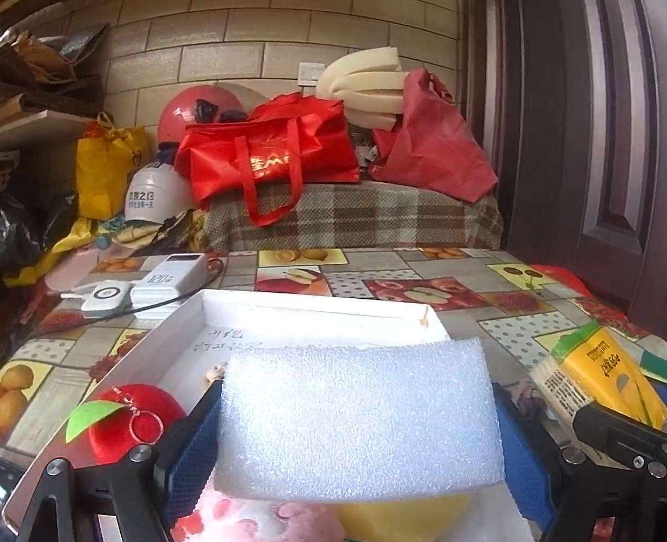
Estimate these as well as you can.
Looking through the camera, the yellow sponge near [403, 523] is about 11.3 cm away.
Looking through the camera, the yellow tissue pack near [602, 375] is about 10.4 cm away.
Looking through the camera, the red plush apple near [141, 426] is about 13.9 cm away.
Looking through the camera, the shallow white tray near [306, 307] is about 33.0 cm away.
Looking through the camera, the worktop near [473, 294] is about 46.4 cm away.
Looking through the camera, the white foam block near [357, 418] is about 9.2 cm away.
